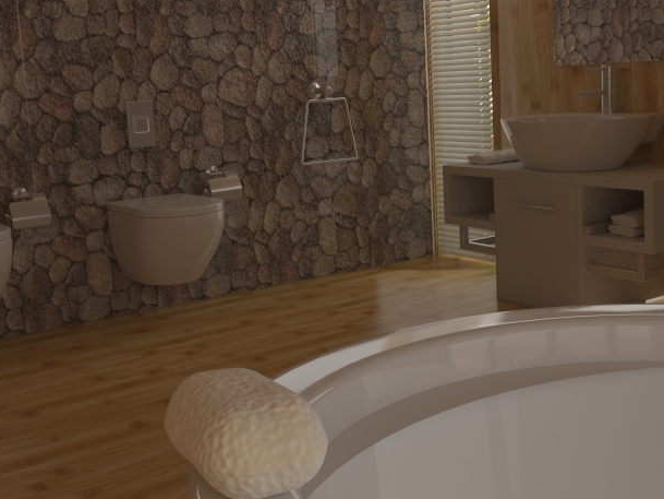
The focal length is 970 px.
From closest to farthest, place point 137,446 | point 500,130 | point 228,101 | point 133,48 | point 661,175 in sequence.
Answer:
point 137,446, point 661,175, point 133,48, point 228,101, point 500,130

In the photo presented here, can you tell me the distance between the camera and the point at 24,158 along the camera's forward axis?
3.94 metres

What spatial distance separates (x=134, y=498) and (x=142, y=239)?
1642mm

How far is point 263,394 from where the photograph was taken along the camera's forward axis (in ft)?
2.50

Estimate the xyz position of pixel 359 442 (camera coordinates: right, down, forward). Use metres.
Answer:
(0.03, 0.20, 0.99)

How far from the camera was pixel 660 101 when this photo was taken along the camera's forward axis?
3.93 metres

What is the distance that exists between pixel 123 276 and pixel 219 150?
0.72 meters

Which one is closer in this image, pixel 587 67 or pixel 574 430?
pixel 574 430

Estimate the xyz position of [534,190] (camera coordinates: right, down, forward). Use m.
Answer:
(0.82, -0.24, 3.91)

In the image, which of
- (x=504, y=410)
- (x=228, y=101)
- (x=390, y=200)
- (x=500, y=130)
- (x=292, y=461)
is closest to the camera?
(x=292, y=461)

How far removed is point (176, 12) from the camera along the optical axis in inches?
166

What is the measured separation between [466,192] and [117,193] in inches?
61.4

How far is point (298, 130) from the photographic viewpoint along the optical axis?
15.3ft

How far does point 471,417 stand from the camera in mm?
1170

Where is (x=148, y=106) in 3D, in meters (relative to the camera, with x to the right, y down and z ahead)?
(-0.80, -0.62, 4.20)

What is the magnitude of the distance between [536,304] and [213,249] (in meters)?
1.35

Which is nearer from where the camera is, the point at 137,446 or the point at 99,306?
the point at 137,446

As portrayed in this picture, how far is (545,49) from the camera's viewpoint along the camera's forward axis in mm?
4399

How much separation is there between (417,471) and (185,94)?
3.40m

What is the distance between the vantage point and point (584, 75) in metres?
4.24

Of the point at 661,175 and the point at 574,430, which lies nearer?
the point at 574,430

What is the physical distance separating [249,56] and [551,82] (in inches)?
54.9

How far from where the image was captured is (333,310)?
4.17m
